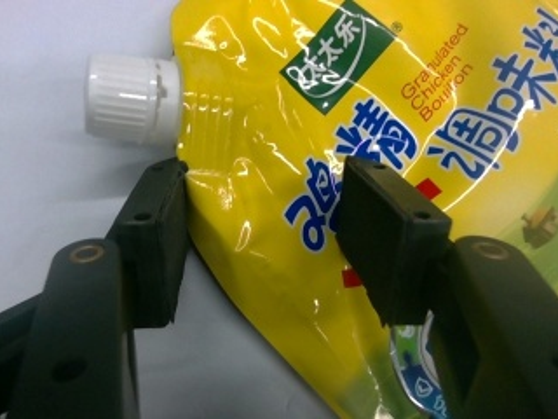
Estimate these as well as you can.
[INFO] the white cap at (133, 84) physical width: 23mm
